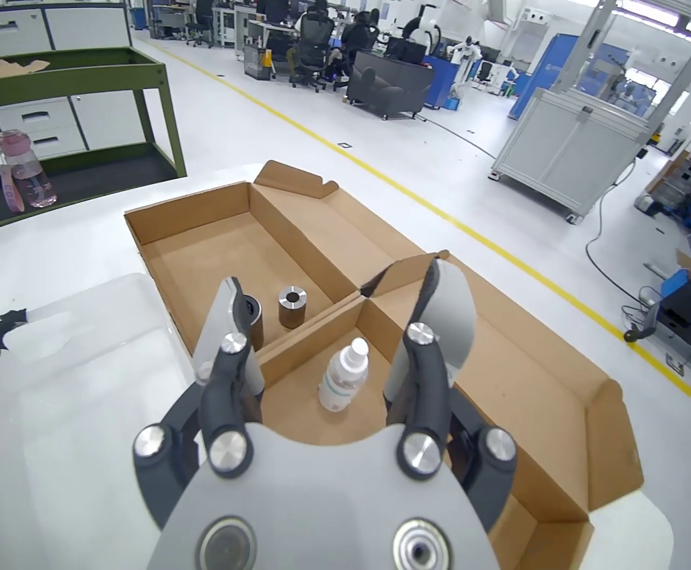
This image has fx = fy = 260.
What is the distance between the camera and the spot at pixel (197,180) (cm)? 58.9 centimeters
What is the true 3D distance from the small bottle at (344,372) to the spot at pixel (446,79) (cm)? 490.7 centimeters
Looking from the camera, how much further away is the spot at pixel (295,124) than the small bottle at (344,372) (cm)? 235.1 centimeters
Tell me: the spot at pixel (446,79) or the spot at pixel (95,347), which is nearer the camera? the spot at pixel (95,347)
